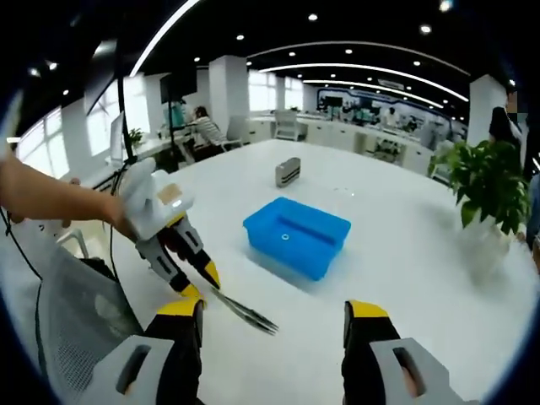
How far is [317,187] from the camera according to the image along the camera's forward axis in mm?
543

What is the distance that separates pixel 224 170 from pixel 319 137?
2.319 meters

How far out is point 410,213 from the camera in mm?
422

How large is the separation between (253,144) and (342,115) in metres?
4.944

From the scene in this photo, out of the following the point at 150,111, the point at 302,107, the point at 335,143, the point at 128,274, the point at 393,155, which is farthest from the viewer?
the point at 302,107

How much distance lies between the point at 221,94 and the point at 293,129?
206.7 cm

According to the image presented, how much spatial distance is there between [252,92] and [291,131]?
3107 mm

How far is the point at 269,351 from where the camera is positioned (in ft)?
0.585

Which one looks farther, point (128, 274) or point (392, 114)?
point (392, 114)

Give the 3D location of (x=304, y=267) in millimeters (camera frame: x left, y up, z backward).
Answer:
(-50, -81, -271)

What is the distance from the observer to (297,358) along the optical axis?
169mm

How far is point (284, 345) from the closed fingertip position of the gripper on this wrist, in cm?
12.1

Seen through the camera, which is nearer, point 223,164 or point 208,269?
point 208,269

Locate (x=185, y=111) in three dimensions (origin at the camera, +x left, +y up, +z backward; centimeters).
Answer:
(92.0, 109.7, -148.7)

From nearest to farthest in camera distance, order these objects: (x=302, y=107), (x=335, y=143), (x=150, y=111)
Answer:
1. (x=335, y=143)
2. (x=150, y=111)
3. (x=302, y=107)

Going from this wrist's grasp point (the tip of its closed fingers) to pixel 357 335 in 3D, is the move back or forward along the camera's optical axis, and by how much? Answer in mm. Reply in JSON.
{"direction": "back", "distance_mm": 37}

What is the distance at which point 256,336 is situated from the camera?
197mm

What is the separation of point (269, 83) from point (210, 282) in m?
6.463

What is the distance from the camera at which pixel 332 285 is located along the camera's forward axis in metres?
0.260

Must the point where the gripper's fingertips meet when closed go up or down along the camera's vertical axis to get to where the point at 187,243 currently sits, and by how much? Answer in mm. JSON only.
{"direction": "up", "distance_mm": 23}

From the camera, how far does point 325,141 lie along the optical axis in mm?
2511

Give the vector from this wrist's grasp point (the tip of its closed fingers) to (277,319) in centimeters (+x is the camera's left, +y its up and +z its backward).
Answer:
(-0.3, -8.2, -9.3)

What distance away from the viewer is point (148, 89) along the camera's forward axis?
2552 mm

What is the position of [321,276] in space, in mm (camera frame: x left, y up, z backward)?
(-78, -96, -263)

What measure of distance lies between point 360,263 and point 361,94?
6.101 metres

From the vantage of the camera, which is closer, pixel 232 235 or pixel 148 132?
pixel 232 235

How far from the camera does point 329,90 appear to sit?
15.946 ft
